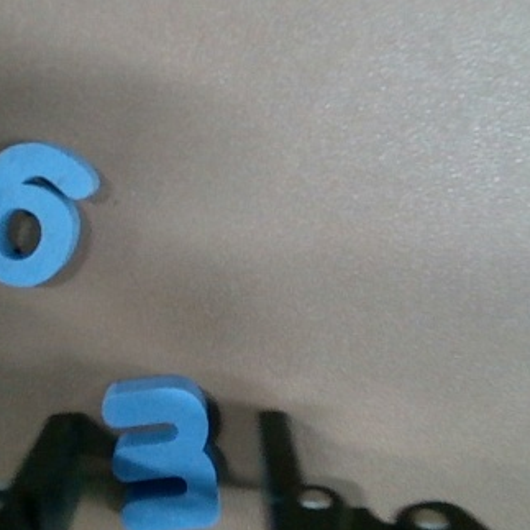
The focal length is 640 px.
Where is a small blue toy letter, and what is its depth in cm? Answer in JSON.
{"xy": [38, 179], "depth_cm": 14.1}
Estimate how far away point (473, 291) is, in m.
0.147
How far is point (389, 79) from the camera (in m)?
0.140
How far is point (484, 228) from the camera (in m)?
0.145
